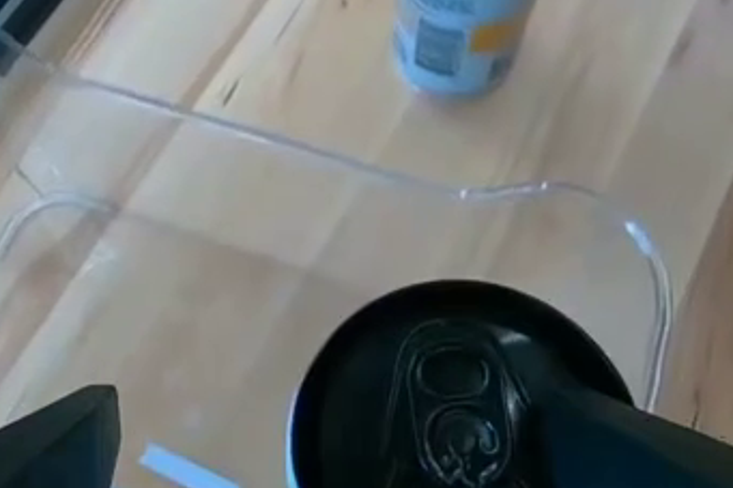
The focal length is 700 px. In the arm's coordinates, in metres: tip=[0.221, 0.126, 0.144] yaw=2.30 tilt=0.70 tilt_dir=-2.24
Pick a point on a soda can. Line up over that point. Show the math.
Soda can: at (458, 452)
Where the gripper would land: (342, 419)
Offset right in the picture ≈ 0.018 m
Offset up in the picture ≈ -0.005 m
Picture right, in the arm's axes = (cos(yaw), sin(yaw)) = (cos(2.30), sin(2.30)) = (-0.666, 0.746)
Picture up, in the arm's axes = (-sin(yaw), cos(yaw)) = (-0.746, -0.666)
Move = offset right × picture right + offset up × picture up = 0.018 × (-0.666, 0.746) + (-0.005) × (-0.746, -0.666) = (-0.008, 0.017) m
Target = tip + move = (0.221, 0.126) + (-0.008, 0.017) = (0.213, 0.143) m
Length of the move = √((-0.008)² + 0.017²) = 0.019 m
Lined up already (within 0.02 m)? 0.019 < 0.02, so yes
